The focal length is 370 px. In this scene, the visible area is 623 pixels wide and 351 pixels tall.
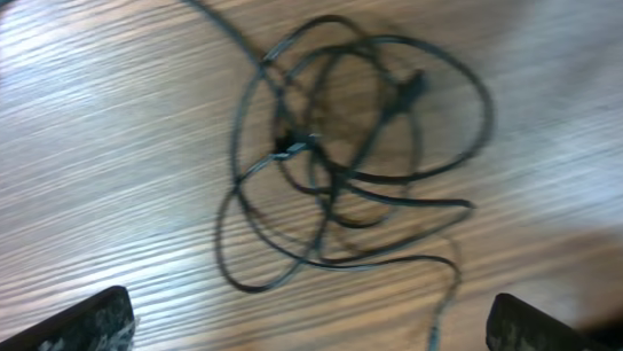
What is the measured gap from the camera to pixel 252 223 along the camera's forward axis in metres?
0.26

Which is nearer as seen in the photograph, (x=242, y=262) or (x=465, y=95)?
(x=465, y=95)

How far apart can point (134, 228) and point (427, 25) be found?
8.83 inches

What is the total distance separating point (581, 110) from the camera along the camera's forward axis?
0.818 ft

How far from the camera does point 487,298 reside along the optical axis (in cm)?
31.1

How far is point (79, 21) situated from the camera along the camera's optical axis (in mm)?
195

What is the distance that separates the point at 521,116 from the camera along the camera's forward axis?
0.807 feet

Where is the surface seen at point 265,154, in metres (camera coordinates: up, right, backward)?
(0.013, -0.029, -0.236)

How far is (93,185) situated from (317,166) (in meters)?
0.14

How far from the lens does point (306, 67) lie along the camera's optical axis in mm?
217

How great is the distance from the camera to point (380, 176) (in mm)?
251

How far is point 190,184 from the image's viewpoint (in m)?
0.24

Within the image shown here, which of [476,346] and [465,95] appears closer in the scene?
[465,95]

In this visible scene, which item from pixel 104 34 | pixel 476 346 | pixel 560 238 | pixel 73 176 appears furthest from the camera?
pixel 476 346

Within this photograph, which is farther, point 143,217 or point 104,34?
point 143,217

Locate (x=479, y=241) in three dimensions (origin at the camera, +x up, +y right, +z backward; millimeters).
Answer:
(-51, 130, -285)

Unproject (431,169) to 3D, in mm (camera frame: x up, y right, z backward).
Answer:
(4, 82, -254)

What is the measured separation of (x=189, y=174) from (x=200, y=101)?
48 mm

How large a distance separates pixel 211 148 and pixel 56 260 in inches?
5.29

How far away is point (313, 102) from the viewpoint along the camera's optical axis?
0.742 ft

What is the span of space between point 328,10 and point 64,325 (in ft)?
0.62

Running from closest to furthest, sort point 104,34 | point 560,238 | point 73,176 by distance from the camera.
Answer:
point 104,34 → point 73,176 → point 560,238

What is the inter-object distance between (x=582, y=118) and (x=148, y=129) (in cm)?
28.6
